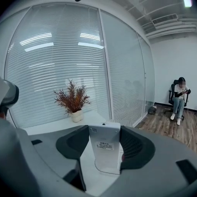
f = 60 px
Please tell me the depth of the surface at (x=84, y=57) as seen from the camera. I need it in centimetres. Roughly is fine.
47 cm

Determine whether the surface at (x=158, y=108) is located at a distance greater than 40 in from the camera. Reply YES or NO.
YES

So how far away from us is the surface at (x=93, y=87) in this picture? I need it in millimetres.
559 mm

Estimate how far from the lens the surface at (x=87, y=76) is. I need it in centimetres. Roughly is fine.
52 cm

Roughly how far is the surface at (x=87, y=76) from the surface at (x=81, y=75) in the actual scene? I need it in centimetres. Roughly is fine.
5 cm

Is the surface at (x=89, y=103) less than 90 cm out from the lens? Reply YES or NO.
YES

